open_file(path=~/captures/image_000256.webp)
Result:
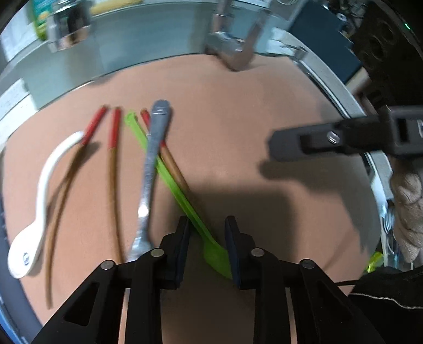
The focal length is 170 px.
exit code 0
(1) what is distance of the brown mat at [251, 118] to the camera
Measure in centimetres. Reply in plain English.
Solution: The brown mat at [251, 118] lies at roughly 17.4 centimetres from the camera.
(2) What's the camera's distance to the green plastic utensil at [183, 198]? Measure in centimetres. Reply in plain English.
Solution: The range from the camera to the green plastic utensil at [183, 198] is 12.5 centimetres.
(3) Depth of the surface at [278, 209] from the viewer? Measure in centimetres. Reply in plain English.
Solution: Along the camera's viewing axis, the surface at [278, 209] is 14.3 centimetres out.
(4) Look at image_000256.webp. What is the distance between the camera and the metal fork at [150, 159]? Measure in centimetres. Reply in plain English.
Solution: The range from the camera to the metal fork at [150, 159] is 12.9 centimetres.
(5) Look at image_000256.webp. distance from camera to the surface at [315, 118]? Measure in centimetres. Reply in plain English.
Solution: The camera is separated from the surface at [315, 118] by 20.7 centimetres.
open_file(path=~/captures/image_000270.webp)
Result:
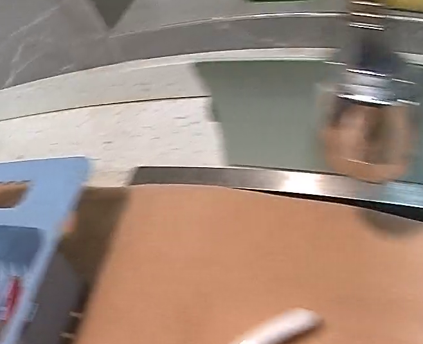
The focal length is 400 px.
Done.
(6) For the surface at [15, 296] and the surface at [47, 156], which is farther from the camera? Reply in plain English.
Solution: Between the surface at [47, 156] and the surface at [15, 296], the one that lies farther from the camera is the surface at [47, 156].
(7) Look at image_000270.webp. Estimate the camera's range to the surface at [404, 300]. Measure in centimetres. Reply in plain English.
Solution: Seen from the camera, the surface at [404, 300] lies at a depth of 19.7 centimetres.
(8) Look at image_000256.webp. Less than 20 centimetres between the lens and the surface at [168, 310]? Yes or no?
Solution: yes
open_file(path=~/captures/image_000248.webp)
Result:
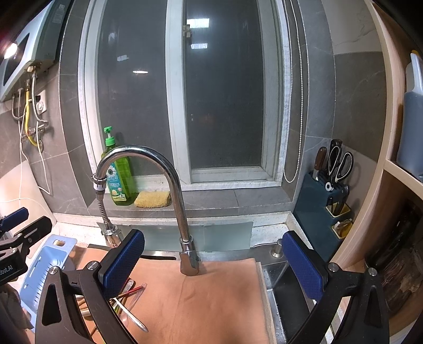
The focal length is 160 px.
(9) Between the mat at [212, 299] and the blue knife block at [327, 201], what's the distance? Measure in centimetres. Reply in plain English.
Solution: Going straight from the mat at [212, 299] to the blue knife block at [327, 201] covers 38.4 centimetres.
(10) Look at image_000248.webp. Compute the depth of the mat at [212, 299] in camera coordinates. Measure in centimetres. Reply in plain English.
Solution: Looking through the camera, the mat at [212, 299] is about 30.0 centimetres away.
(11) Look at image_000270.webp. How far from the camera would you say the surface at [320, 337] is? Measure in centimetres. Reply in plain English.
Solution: In camera coordinates, the surface at [320, 337] has a depth of 19.8 centimetres.
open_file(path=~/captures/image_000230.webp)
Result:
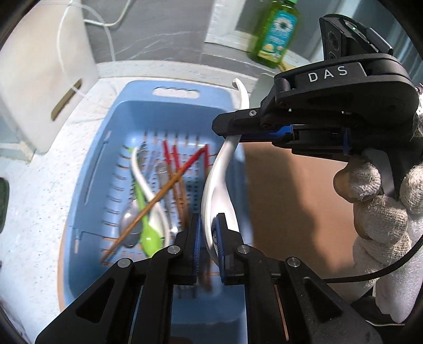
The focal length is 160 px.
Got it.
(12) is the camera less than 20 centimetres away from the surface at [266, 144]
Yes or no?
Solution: no
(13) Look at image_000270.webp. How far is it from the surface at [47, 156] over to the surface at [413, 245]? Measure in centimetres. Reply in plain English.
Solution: The distance from the surface at [47, 156] to the surface at [413, 245] is 38.3 centimetres.
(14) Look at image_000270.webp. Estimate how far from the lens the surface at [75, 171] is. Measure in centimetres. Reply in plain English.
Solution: The camera is separated from the surface at [75, 171] by 27.2 centimetres.
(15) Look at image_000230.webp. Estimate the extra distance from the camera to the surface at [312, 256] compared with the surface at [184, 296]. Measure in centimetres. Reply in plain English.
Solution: Relative to the camera, the surface at [312, 256] is deeper than the surface at [184, 296] by 3.5 centimetres.
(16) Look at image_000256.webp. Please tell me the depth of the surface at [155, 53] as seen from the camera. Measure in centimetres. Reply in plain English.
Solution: The camera depth at the surface at [155, 53] is 21.8 centimetres.
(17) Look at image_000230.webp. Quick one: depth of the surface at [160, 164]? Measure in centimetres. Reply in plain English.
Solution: The camera sees the surface at [160, 164] at a depth of 24.3 centimetres.
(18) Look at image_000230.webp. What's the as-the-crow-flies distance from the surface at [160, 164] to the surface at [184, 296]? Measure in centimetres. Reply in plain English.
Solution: The surface at [160, 164] and the surface at [184, 296] sit about 19.1 centimetres from each other.
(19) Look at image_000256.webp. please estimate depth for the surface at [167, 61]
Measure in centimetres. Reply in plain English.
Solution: The camera sees the surface at [167, 61] at a depth of 18.4 centimetres.
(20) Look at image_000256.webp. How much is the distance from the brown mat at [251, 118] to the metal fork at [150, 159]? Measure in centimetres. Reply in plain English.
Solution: The segment joining the brown mat at [251, 118] and the metal fork at [150, 159] has a length of 11.4 centimetres.
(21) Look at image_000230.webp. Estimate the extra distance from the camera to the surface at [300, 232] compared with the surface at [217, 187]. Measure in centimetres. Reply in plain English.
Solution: Depth-wise, the surface at [300, 232] exceeds the surface at [217, 187] by 8.4 centimetres.
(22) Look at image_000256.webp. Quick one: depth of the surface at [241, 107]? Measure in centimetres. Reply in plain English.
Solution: As far as I can tell, the surface at [241, 107] is 17.7 centimetres from the camera.
